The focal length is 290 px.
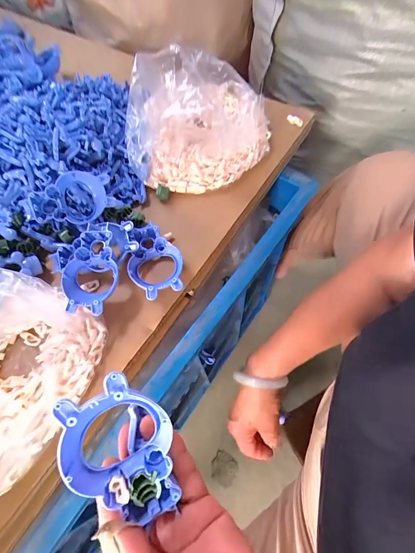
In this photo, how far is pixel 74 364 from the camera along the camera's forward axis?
0.298 m

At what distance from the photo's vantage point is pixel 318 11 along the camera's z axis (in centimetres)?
42.6

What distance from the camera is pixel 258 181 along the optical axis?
40.7 centimetres

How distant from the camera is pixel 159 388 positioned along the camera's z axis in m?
0.304

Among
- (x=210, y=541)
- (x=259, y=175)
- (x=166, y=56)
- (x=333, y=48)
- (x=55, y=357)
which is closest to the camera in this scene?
(x=210, y=541)

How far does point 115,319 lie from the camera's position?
316mm

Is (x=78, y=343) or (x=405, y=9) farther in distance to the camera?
(x=405, y=9)

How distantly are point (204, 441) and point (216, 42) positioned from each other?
1.006 meters

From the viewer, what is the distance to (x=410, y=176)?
397mm

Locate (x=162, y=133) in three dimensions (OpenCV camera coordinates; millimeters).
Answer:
(-63, -200, 407)

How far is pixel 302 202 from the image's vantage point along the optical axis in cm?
40.2

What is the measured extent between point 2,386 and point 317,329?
33.3cm

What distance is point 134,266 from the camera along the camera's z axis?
13.18 inches

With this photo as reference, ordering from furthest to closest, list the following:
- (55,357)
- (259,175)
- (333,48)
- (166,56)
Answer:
1. (333,48)
2. (259,175)
3. (166,56)
4. (55,357)

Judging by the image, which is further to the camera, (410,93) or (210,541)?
(410,93)

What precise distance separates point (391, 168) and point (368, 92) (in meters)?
0.171

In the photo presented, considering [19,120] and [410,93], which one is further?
[410,93]

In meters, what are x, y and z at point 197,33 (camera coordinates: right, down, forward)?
(-0.025, -0.642, 0.765)

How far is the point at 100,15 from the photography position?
2.007 ft

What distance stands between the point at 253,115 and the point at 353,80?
215 millimetres

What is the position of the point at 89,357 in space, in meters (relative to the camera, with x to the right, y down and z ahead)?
(-0.122, 0.083, 0.300)

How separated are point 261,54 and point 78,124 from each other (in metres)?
0.395

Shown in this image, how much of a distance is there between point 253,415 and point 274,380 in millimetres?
50
